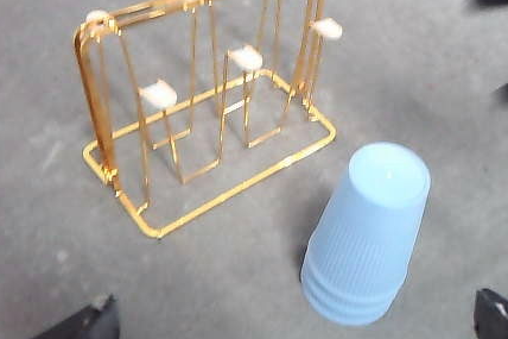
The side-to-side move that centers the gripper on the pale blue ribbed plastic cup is 2 inches right.
